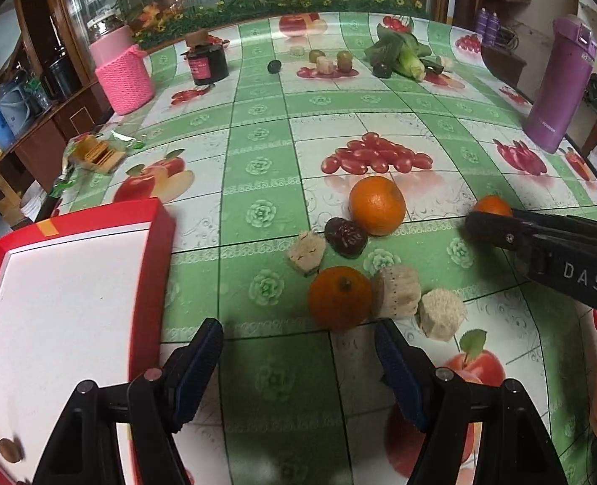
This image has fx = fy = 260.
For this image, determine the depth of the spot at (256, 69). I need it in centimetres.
33.3 cm
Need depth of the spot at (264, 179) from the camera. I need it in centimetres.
18.4 cm
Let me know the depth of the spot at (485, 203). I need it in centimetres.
13.2 cm
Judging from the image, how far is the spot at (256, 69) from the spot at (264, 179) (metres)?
0.271 m
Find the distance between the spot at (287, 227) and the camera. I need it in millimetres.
161 mm
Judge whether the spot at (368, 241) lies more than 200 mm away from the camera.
No
